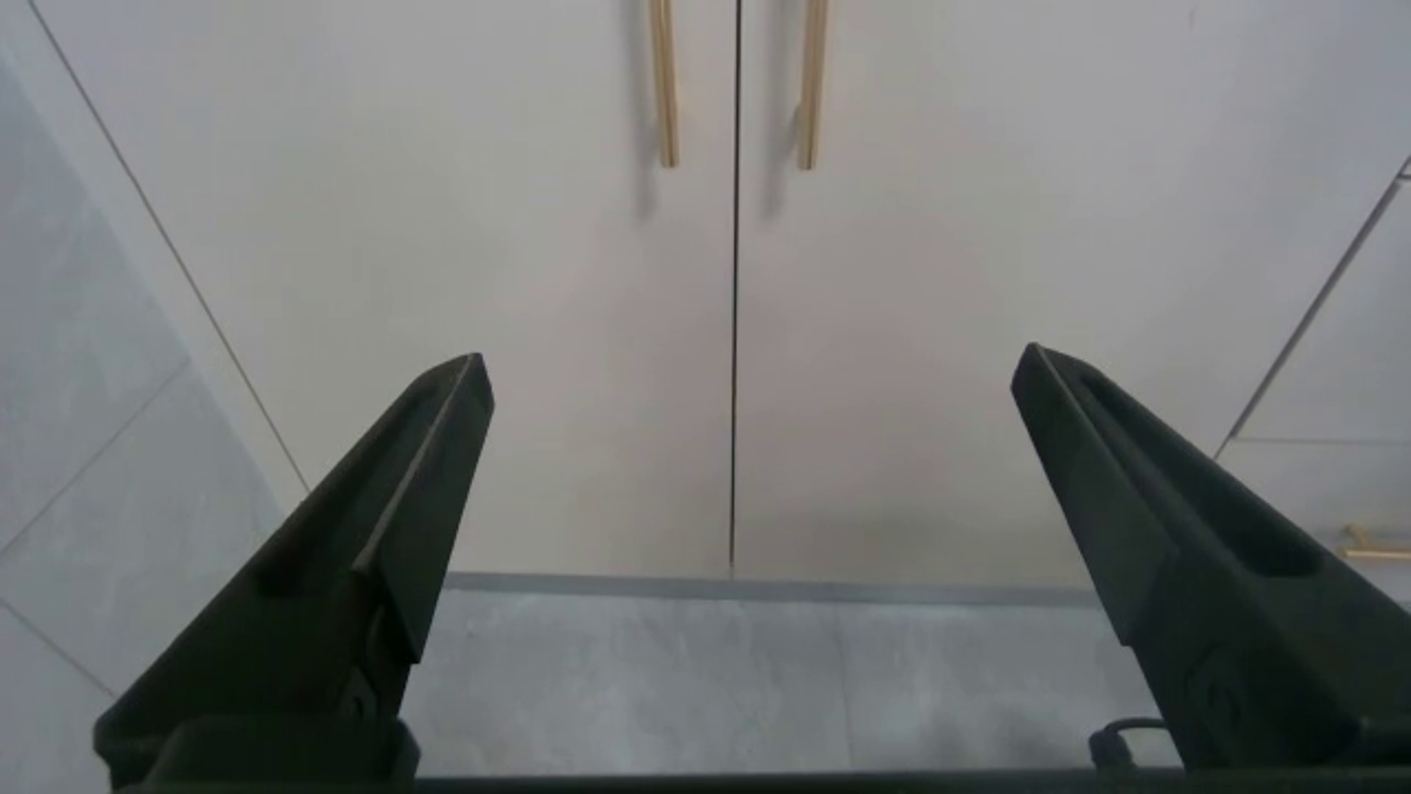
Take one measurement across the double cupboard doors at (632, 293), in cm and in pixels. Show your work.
Real size ~ 81.1 cm
Endpoints: (201, 293), (1315, 293)
Size in pixels = 1315 - 201 = 1114 px
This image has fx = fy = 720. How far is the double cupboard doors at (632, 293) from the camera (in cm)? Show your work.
Distance = focal length * real size / size in pixels = 720 * 81.1 / 1114 = 52.4 cm
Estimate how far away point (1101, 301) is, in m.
0.510
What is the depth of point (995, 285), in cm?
50.5
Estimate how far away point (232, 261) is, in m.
0.513
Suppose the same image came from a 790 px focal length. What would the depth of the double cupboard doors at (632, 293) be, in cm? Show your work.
Distance = focal length * real size / size in pixels = 790 * 81.1 / 1114 = 57.5 cm
